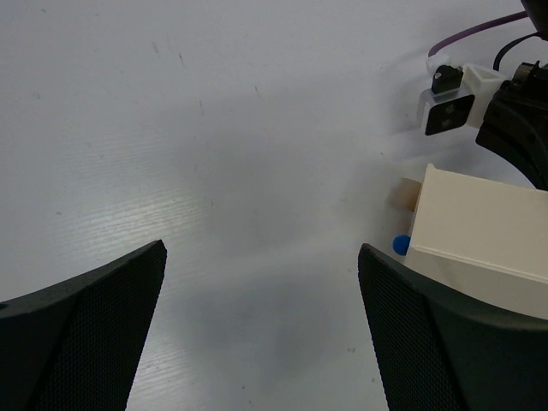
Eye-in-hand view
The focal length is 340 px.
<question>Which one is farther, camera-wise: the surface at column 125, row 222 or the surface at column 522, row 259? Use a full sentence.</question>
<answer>Of the surface at column 125, row 222 and the surface at column 522, row 259, the one with the larger depth is the surface at column 125, row 222.</answer>
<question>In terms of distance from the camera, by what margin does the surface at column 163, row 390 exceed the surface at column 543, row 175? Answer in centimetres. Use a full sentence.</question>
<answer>The depth gap between the surface at column 543, row 175 and the farther surface at column 163, row 390 is 6.4 centimetres.</answer>
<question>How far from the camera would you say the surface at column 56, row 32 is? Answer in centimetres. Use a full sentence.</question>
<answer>The photo places the surface at column 56, row 32 at a depth of 33.0 centimetres.</answer>
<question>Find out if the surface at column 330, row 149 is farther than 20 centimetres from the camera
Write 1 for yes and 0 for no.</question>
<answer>1</answer>
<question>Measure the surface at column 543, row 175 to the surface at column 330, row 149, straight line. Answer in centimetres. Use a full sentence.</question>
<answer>A straight line from the surface at column 543, row 175 to the surface at column 330, row 149 would be 19.5 centimetres long.</answer>
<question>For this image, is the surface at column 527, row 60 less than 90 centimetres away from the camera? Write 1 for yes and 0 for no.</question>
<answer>1</answer>
